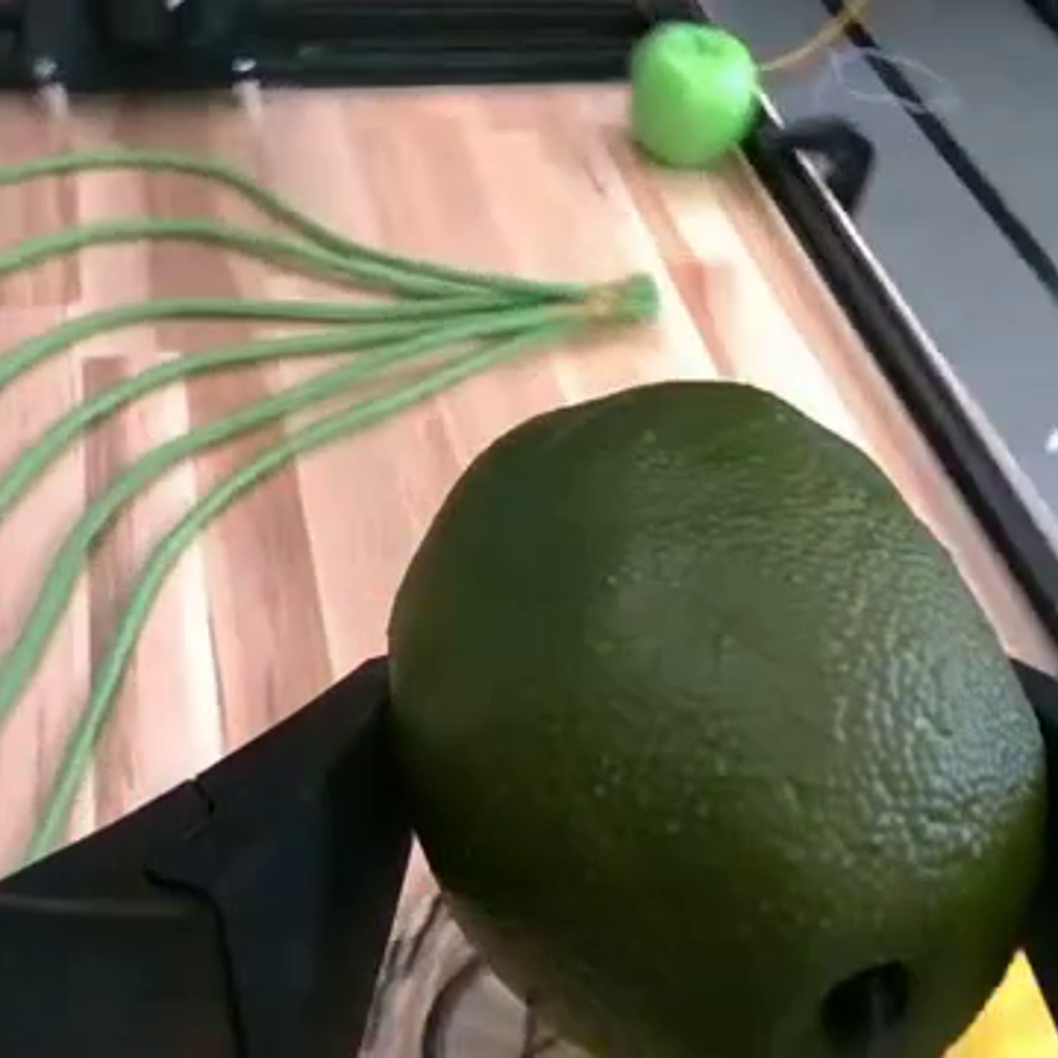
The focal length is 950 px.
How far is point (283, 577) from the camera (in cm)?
40.0
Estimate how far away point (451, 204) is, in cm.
55.6
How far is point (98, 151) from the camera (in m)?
0.530
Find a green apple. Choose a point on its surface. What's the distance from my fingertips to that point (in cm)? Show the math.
Where the fingertips would meet: at (695, 689), depth ≈ 10.9 cm
Green apple: at (692, 63), depth ≈ 57.1 cm
Ahead = object depth - fingertip depth = 57.1 - 10.9 = 46.2 cm
Right of the fingertips ≈ 4.3 cm
Down from the fingertips ≈ -29.8 cm
Distance = √(ahead² + right² + down²) = √(46.2² + 4.3² + (-29.8)²) = 55.1 cm
